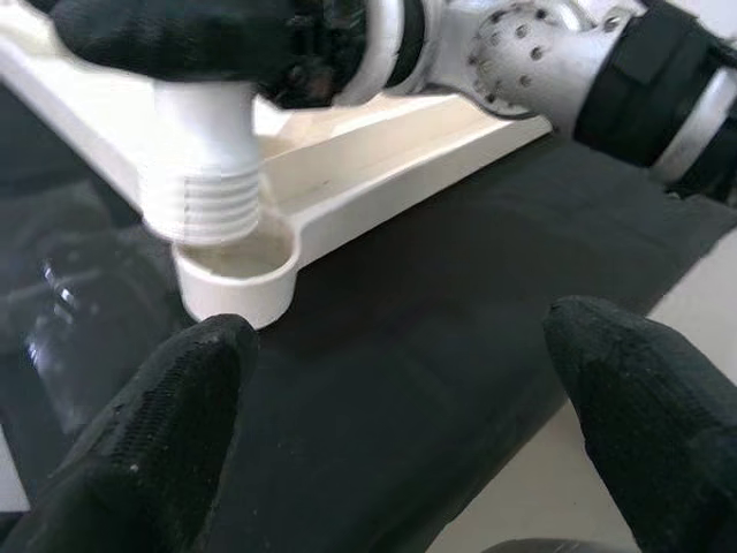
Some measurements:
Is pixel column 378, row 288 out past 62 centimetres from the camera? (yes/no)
no
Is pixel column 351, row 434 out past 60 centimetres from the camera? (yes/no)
no
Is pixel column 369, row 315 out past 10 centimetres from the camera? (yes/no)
yes
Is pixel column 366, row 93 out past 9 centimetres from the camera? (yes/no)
yes
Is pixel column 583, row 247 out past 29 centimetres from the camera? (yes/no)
yes
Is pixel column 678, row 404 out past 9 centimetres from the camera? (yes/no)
no
